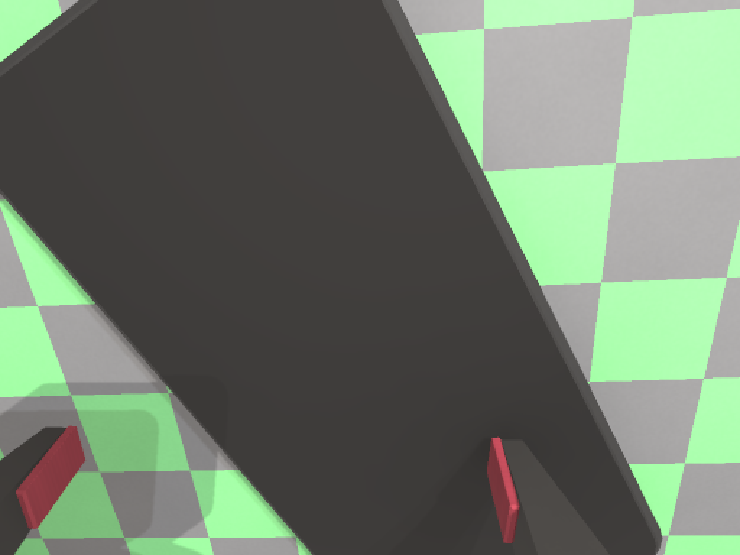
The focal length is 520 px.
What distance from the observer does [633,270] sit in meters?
0.094

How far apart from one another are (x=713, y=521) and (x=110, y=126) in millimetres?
146

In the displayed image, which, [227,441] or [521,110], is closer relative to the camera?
[521,110]

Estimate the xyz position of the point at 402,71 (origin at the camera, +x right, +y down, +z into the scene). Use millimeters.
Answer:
(5, -29, 75)

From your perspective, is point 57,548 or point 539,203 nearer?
point 539,203

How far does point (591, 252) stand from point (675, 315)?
0.021m

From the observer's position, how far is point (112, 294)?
9.3 centimetres

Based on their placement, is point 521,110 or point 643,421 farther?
point 643,421

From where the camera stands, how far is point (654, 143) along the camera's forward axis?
0.085m

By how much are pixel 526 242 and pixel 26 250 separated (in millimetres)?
93

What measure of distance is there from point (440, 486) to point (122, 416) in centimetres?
7.0

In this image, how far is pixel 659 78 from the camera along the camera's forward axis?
3.19 inches

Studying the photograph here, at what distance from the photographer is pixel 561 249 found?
9.3cm

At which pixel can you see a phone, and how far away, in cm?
(308, 263), 8.8 cm

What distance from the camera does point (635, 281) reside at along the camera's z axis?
95 mm

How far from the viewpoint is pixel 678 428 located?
0.108 meters

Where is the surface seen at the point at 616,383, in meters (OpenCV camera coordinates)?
(0.049, 0.021, 0.104)

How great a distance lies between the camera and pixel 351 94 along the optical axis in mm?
77
